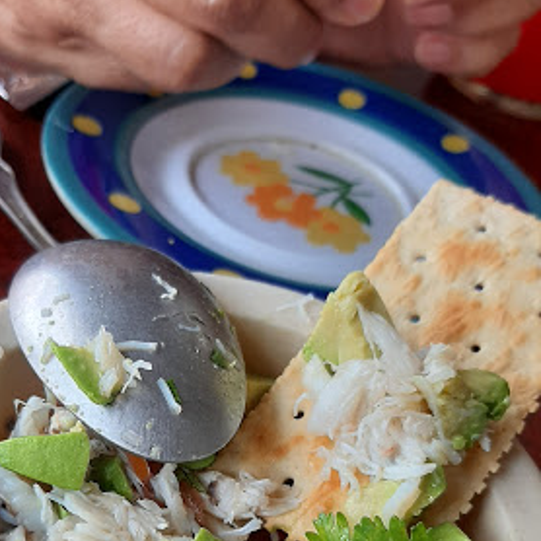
The estimated width of the shredded crab meat at (380, 409) is 3.2 cm.
